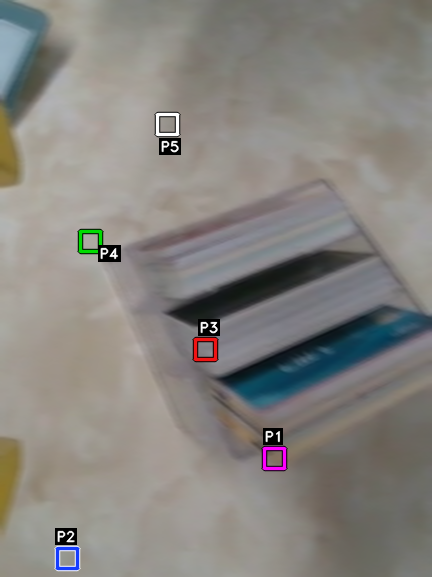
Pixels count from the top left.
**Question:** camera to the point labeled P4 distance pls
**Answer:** around 0.293 metres

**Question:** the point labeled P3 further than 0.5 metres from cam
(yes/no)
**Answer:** no

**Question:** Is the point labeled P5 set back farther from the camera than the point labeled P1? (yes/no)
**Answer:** yes

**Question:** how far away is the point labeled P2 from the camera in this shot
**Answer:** around 0.239 metres

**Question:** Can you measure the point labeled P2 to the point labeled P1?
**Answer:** around 0.109 metres

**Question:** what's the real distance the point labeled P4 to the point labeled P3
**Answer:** around 0.109 metres

